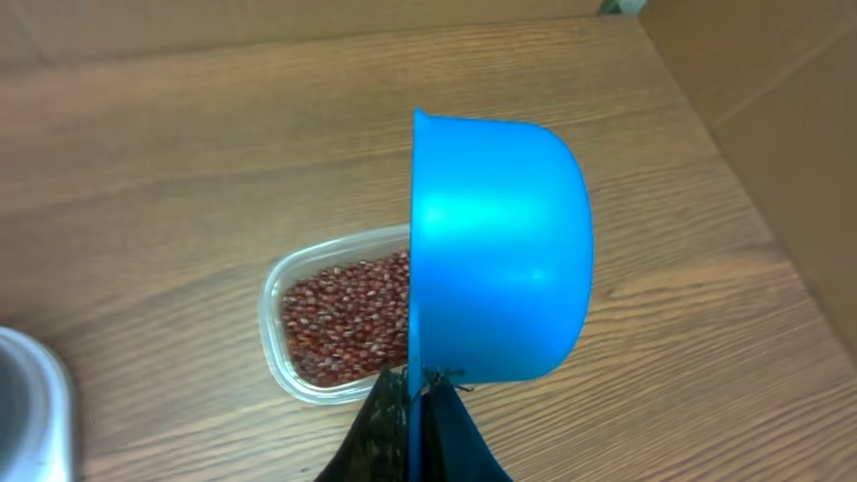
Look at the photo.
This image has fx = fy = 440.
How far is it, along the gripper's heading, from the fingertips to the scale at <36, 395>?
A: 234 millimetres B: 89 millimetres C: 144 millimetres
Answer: C
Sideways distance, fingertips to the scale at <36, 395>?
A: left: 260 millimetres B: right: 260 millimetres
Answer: A
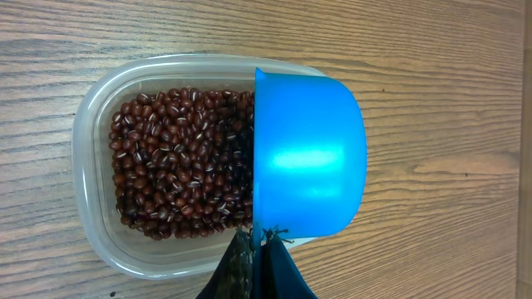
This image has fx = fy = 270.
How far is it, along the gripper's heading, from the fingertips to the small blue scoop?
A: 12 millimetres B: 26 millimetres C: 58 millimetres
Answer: B
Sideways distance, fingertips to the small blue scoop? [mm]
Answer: Right: 19 millimetres
